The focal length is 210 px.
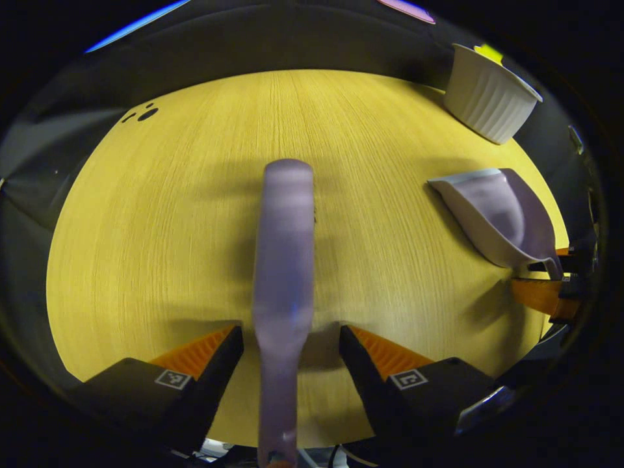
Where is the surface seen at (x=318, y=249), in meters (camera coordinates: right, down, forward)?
(0.006, 0.014, 0.163)

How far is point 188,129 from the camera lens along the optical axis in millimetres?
219

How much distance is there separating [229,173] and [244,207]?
2.02 inches

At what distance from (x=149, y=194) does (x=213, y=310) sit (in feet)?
0.531

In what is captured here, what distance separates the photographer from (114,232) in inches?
6.07

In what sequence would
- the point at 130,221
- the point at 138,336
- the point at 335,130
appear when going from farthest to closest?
the point at 335,130 > the point at 130,221 > the point at 138,336

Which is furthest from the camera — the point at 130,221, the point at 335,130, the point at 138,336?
the point at 335,130

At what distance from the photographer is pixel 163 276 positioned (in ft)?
0.473

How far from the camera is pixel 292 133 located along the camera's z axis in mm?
217

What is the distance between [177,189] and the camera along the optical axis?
179 mm

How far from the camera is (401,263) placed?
0.527 ft

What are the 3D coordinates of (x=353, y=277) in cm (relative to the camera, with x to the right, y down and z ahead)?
(3.3, 3.8, 15.6)

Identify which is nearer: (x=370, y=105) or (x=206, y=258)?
(x=206, y=258)

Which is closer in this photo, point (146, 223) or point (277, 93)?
point (146, 223)

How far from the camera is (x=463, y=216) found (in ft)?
0.549

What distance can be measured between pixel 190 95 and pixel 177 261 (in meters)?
0.374

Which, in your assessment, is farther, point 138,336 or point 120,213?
point 120,213

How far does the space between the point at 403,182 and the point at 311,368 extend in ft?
0.681

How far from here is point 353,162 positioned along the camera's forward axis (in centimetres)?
20.1

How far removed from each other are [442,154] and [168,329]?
1.258ft

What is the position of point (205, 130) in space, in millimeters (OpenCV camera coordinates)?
(-135, -159, 217)

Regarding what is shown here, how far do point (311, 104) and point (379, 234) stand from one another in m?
0.230

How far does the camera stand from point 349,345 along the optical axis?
113 millimetres
